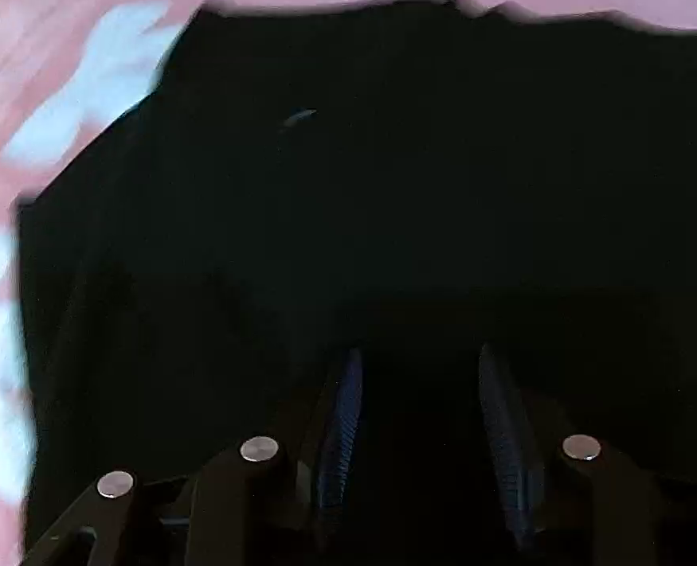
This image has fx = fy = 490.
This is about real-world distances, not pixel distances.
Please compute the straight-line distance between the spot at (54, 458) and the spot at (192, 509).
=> Around 0.088 metres.
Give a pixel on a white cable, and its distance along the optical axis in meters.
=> Not in frame.
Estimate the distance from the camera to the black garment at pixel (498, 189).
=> Around 0.146 metres.
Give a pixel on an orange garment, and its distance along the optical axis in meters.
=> No orange garment visible.
